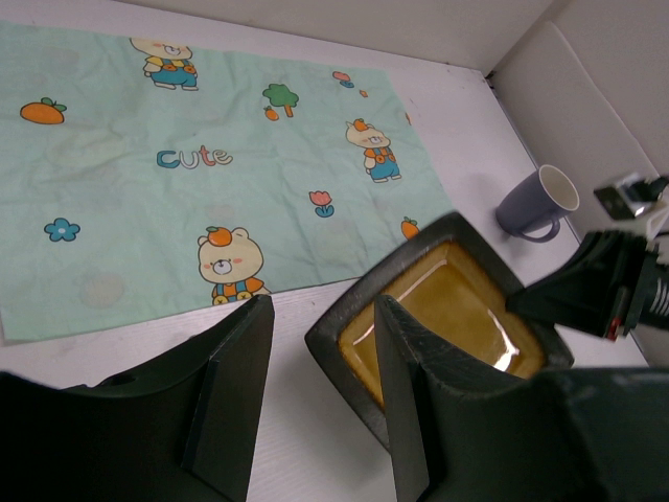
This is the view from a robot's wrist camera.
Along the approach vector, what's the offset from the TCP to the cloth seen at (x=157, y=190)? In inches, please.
9.4 inches or so.
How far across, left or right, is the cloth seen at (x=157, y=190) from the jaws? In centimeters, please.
18.1 centimeters left, more or less.
